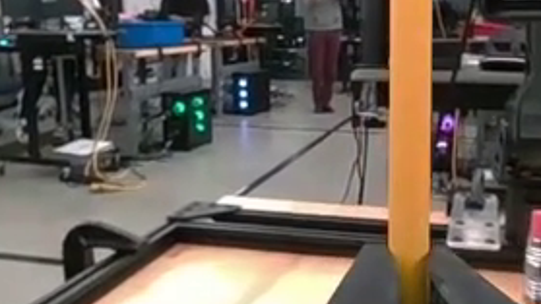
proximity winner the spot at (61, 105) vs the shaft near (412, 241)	shaft near (412, 241)
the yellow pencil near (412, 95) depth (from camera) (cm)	10
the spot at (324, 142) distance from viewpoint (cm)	483
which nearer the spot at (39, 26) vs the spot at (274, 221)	spot at (274, 221)
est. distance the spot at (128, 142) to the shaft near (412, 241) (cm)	460
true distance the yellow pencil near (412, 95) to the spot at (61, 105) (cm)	458
